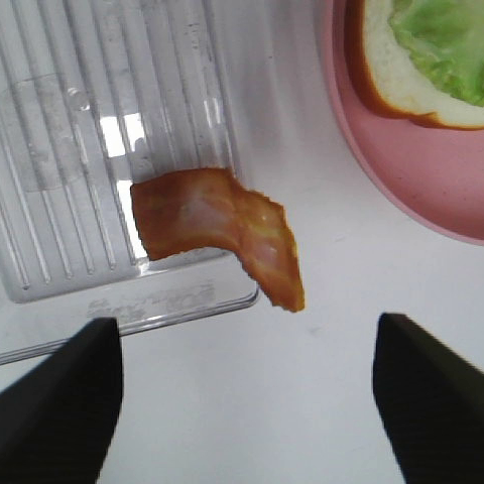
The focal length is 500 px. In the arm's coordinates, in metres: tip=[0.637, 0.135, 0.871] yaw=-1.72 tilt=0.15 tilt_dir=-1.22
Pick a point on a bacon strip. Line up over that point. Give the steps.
Bacon strip: at (219, 227)
Where the gripper would land: (207, 207)
Error right in the picture ≈ 0.005 m
Error up in the picture ≈ -0.009 m
Picture right, in the arm's axes = (cos(yaw), sin(yaw)) = (cos(-1.72), sin(-1.72)) = (-0.149, -0.989)
Picture up, in the arm's axes = (-sin(yaw), cos(yaw)) = (0.989, -0.149)
Move = error right × picture right + error up × picture up = 0.005 × (-0.149, -0.989) + (-0.009) × (0.989, -0.149) = (-0.010, -0.004) m
Target = tip + move = (0.637, 0.135) + (-0.010, -0.004) = (0.627, 0.131) m
Distance to move = √((-0.010)² + (-0.004)²) = 0.011 m
Lined up before moving (within 0.02 m)? 0.011 < 0.02, so yes
